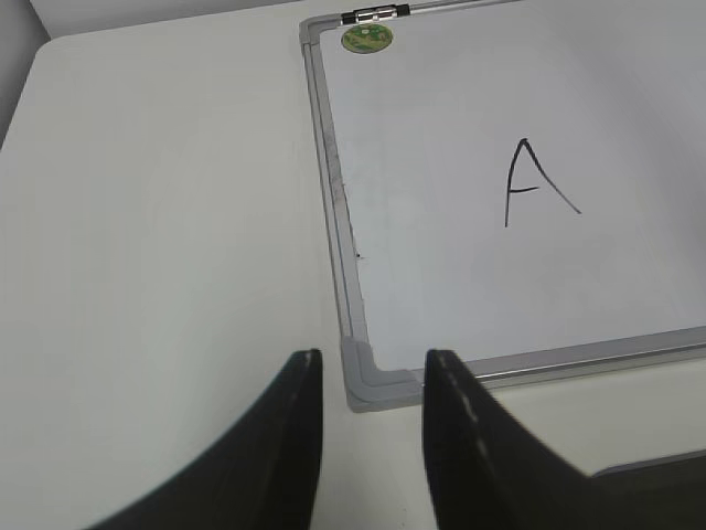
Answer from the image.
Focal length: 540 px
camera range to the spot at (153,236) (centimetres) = 44
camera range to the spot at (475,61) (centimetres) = 54
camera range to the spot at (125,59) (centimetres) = 59
